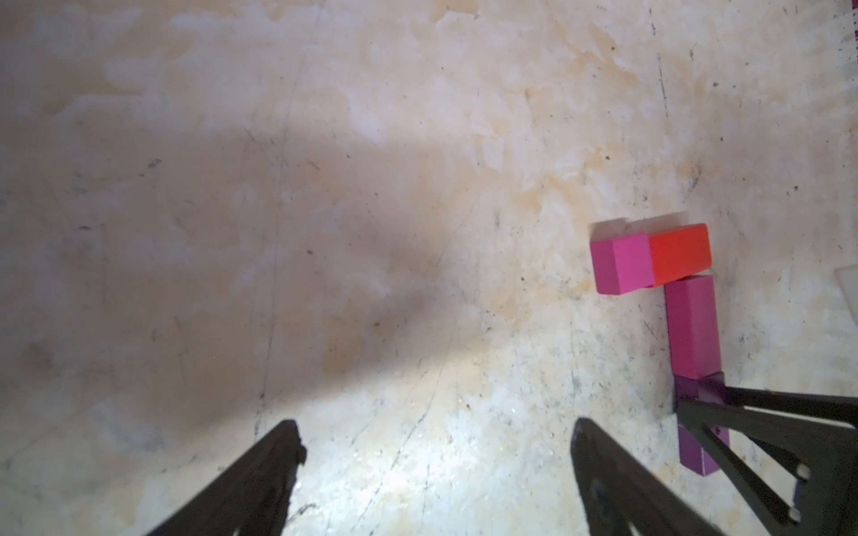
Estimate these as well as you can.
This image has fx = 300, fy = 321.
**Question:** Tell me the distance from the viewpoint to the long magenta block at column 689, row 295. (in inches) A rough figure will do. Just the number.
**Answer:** 8

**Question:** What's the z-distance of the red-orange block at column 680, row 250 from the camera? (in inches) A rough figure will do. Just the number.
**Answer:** 7

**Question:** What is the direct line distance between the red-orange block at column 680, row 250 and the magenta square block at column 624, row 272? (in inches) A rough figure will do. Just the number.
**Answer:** 2

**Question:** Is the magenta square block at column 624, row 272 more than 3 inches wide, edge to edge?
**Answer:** No

